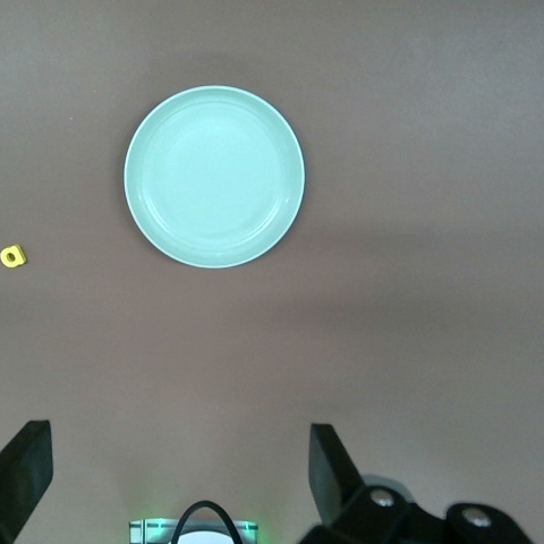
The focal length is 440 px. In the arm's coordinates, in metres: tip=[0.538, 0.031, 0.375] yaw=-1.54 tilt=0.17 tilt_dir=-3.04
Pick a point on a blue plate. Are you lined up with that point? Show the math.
Blue plate: at (214, 163)
Where the gripper would land: (196, 234)
Gap right in the picture: about 0.023 m
Gap up in the picture: about 0.081 m
Picture right, in the arm's axes = (cos(yaw), sin(yaw)) = (cos(-1.54), sin(-1.54)) = (0.031, -1.000)
Picture up, in the arm's axes = (-sin(yaw), cos(yaw)) = (1.000, 0.031)
Move = gap right * picture right + gap up * picture up = 0.023 * (0.031, -1.000) + 0.081 * (1.000, 0.031) = (0.082, -0.020) m
Goal = tip + move = (0.538, 0.031) + (0.082, -0.020) = (0.620, 0.011) m
Length of the move = sqrt(0.082^2 + (-0.020)^2) = 0.084 m
Lined up (within 0.02 m)? 0.084 >= 0.02, so no
